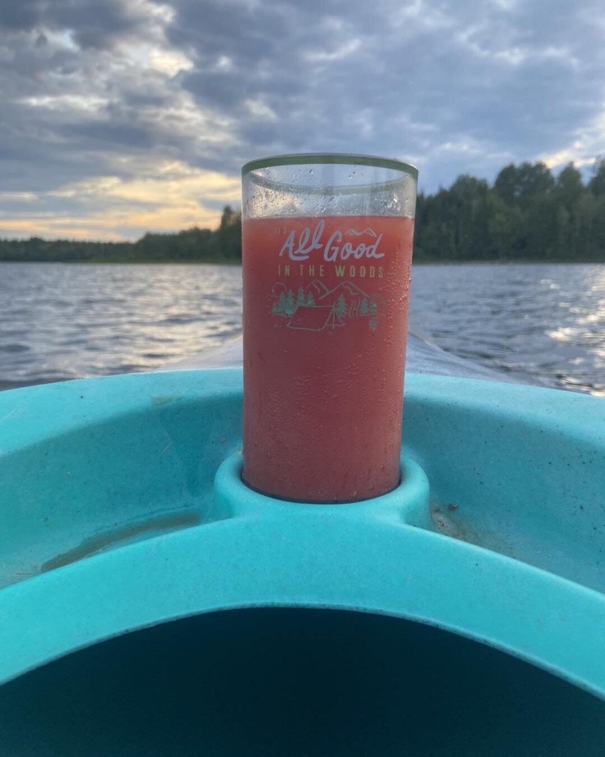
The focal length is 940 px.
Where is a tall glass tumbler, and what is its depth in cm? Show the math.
Position in the image: (324, 324)
Endpoints: (321, 500), (330, 154)
Apparent span = √((330 − 321)² + (500 − 154)²) = 346 px
Physical span ≈ 13.8 cm
Depth = focal length × physical span / apparent span = 940 × 13.8 / 346 = 37.5 cm
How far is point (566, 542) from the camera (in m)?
0.44
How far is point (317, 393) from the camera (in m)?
0.37
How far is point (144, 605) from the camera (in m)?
0.31
